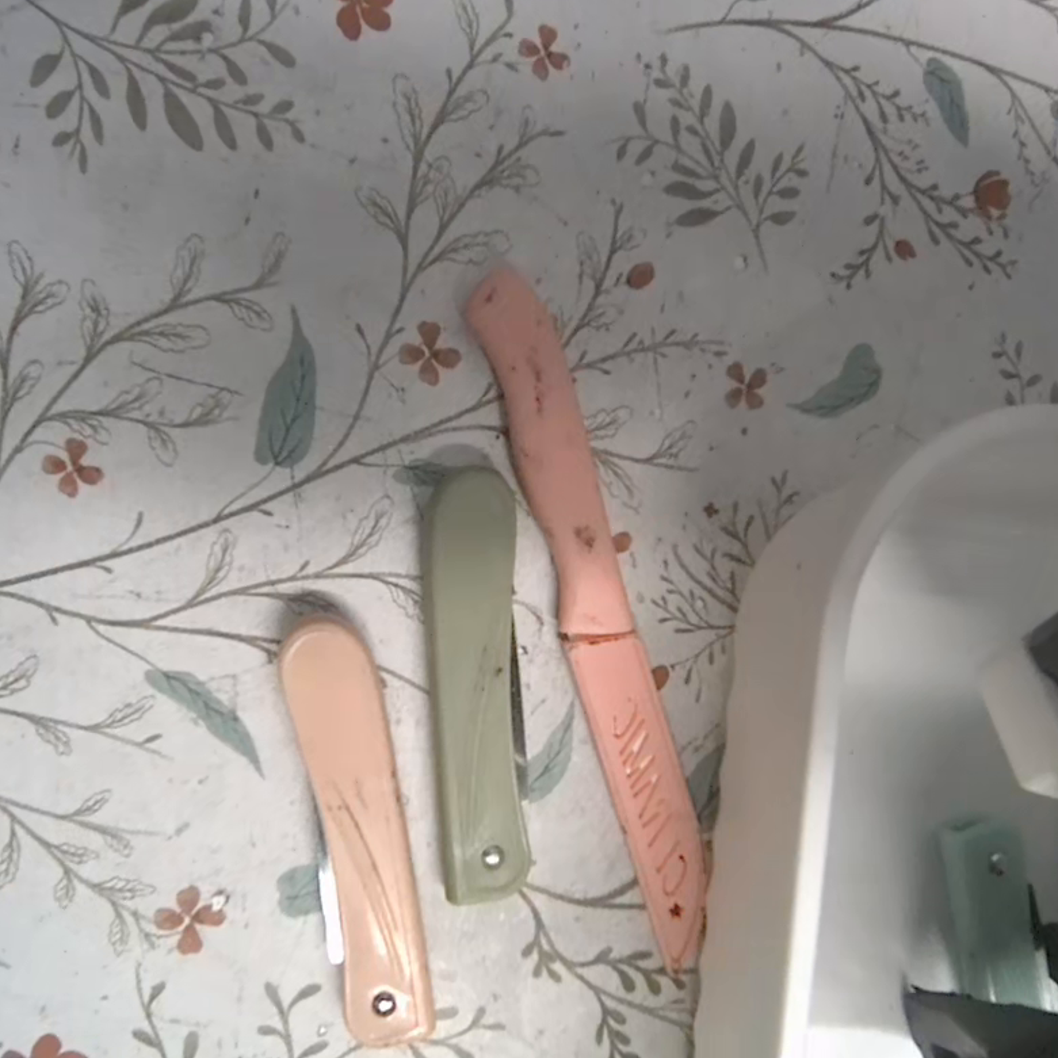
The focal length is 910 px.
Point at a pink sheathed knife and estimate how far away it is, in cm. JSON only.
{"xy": [512, 324], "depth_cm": 21.9}
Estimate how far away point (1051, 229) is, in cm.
25.7
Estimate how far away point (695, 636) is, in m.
0.24
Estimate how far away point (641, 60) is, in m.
0.23
